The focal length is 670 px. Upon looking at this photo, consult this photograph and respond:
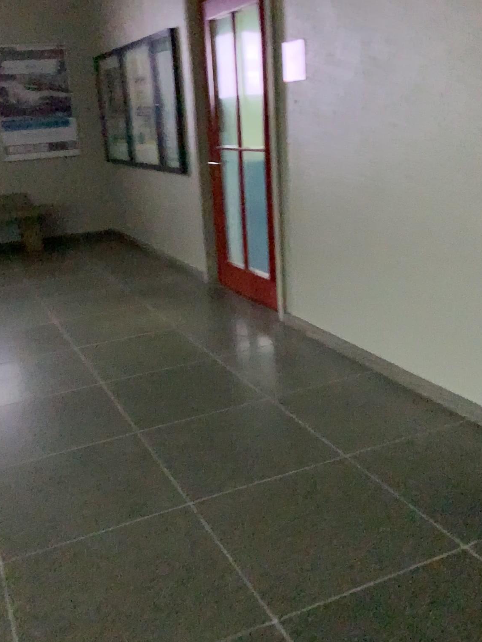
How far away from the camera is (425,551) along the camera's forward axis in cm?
216

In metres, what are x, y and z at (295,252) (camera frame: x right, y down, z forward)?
(0.34, -0.43, 4.23)

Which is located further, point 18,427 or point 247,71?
point 247,71

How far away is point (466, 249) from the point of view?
2850 mm

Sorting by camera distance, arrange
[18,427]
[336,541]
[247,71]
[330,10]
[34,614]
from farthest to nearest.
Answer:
[247,71] → [330,10] → [18,427] → [336,541] → [34,614]

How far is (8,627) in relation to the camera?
1.94m

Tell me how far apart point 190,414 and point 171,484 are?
0.62m

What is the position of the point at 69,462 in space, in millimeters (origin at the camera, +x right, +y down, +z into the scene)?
(-738, 607, 2856)

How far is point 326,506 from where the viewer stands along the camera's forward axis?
2438 millimetres

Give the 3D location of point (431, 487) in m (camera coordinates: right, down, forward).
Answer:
(0.70, 0.62, 2.51)

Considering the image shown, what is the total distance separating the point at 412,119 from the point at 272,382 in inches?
57.2

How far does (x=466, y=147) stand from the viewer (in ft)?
9.01

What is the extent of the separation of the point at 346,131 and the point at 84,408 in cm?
195

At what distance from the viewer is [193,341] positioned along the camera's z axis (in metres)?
4.22

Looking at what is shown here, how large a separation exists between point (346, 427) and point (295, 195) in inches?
65.1

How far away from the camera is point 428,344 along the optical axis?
3.20 m

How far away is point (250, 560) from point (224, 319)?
258cm

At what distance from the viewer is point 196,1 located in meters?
4.95

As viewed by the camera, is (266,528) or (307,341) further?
(307,341)

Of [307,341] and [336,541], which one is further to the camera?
[307,341]

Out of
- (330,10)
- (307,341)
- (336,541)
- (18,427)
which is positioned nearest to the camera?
(336,541)

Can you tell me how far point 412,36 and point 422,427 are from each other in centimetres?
169

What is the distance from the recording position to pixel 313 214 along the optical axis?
392 centimetres
